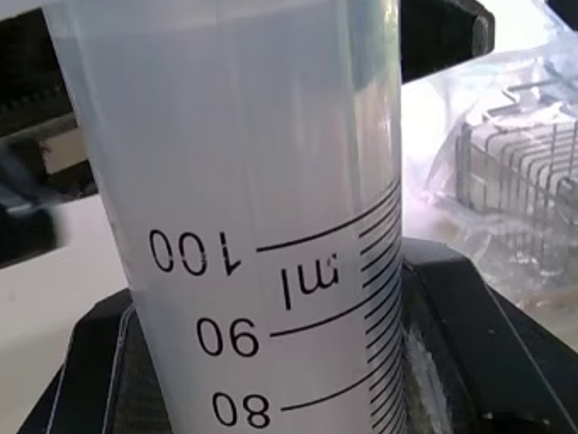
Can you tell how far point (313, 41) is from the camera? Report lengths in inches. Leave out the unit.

2.5

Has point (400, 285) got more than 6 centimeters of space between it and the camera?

Yes

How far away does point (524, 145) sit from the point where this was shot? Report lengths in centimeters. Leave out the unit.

41.5

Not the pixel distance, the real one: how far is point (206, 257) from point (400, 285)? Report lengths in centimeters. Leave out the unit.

2.7

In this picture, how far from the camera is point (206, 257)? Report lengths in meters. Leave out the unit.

0.066

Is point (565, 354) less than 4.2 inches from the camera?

Yes

